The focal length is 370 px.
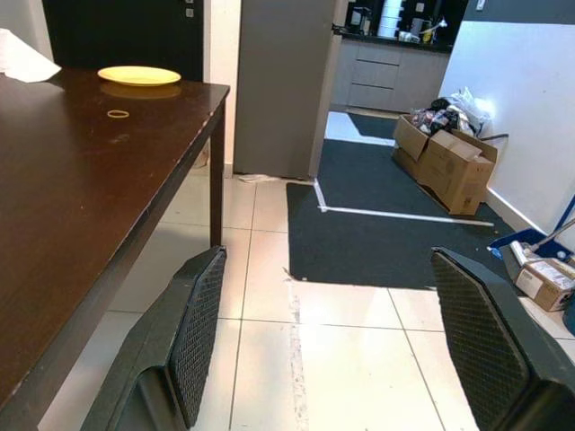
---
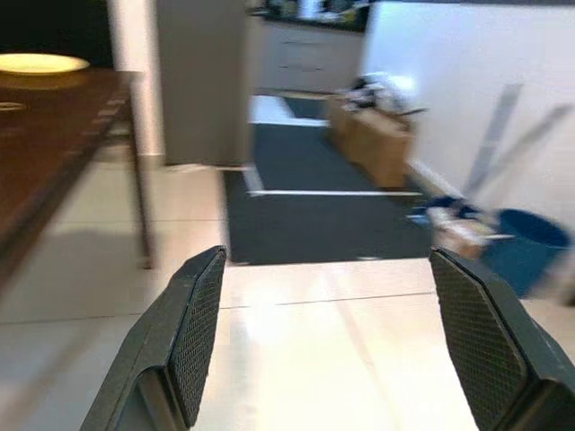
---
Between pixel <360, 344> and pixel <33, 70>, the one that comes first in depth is pixel <33, 70>.
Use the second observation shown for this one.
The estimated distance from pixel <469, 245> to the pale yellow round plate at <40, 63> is 149.1 cm.
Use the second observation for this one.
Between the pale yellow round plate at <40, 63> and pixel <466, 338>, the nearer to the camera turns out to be pixel <466, 338>.
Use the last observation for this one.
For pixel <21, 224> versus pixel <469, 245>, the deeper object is pixel <469, 245>.
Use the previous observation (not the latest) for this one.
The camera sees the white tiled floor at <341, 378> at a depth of 98.0 cm.
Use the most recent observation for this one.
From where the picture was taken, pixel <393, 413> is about 89.4 cm away.
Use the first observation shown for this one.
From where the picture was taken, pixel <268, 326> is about 110.7 cm away.
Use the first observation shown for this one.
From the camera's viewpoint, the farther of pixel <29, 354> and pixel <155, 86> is pixel <155, 86>.
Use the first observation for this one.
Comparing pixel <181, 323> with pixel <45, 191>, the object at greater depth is pixel <45, 191>.
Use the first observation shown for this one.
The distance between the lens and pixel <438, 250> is 10.9 cm.
